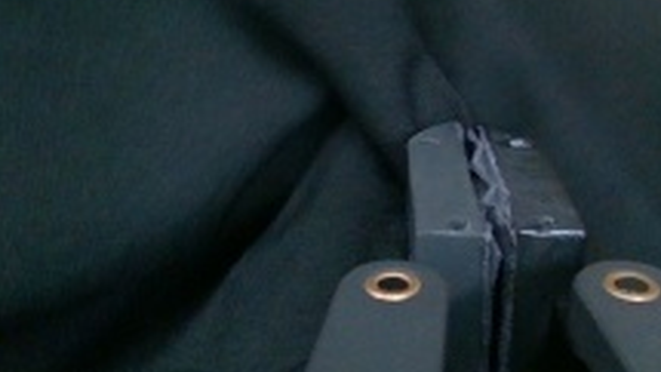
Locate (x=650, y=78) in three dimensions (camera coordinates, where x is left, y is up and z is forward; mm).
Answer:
(-87, 29, 173)

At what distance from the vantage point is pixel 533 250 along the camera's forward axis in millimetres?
84

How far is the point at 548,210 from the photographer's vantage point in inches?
3.46

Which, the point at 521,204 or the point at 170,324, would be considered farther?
the point at 170,324

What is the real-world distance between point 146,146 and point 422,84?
65 millimetres

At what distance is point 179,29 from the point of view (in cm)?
16.2

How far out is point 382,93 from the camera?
15.8cm

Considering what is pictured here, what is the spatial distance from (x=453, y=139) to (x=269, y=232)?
0.053 meters

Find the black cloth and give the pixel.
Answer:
(133,66)

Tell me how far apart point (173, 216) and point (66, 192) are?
2.0 centimetres

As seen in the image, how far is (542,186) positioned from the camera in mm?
96

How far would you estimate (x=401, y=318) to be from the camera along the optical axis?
0.071 meters

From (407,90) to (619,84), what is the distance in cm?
6.2

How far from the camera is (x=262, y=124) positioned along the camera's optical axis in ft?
0.516

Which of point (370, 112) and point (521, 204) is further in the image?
point (370, 112)

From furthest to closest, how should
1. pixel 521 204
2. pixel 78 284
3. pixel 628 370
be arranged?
pixel 78 284 > pixel 521 204 > pixel 628 370

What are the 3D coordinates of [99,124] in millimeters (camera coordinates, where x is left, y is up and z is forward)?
(47, 13, 144)

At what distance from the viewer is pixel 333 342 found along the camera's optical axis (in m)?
0.069
